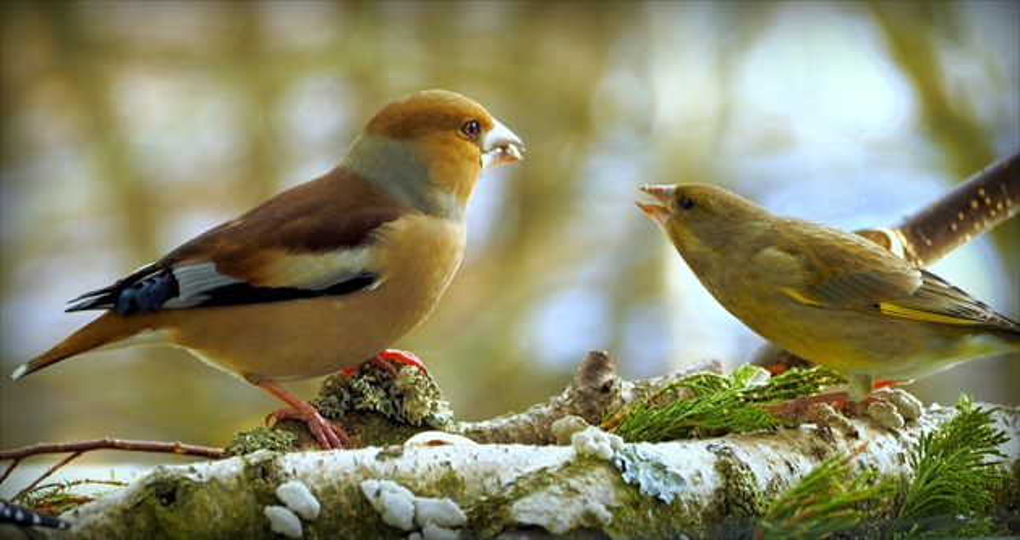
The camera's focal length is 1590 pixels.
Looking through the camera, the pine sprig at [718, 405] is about 0.480 m away.
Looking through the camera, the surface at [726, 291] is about 0.520 m away.
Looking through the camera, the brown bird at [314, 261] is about 0.490 m away.
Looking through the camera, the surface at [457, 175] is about 0.517 m away.
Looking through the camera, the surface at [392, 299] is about 0.490 m away.
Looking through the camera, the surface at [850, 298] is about 0.509 m away.
